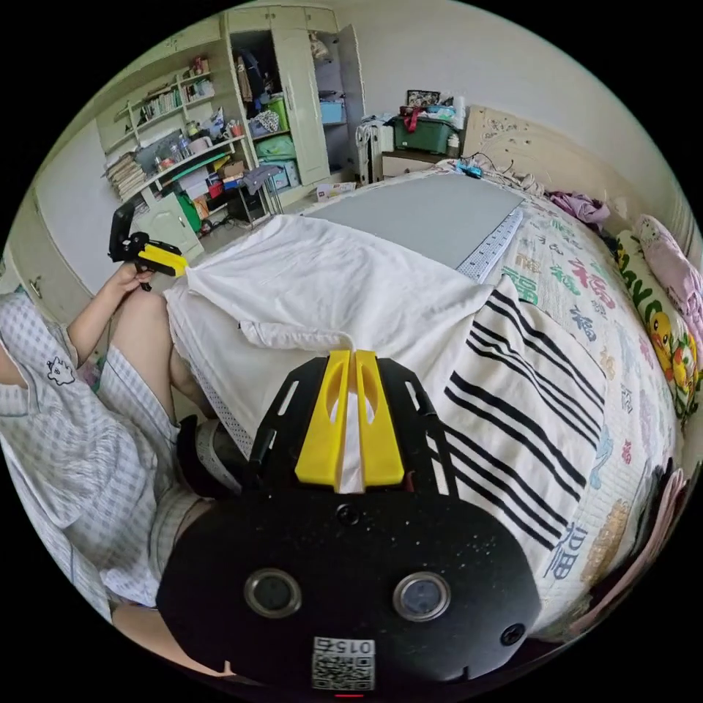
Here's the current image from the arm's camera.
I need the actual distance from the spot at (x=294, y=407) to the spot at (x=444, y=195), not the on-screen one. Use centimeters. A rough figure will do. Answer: around 96 cm
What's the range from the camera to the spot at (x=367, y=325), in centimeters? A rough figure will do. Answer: around 28 cm
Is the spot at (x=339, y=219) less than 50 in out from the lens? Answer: yes
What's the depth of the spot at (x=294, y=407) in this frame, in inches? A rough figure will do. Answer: around 3 in
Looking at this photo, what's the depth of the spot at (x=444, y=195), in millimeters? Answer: around 639 mm
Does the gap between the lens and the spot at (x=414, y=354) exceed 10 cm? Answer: yes
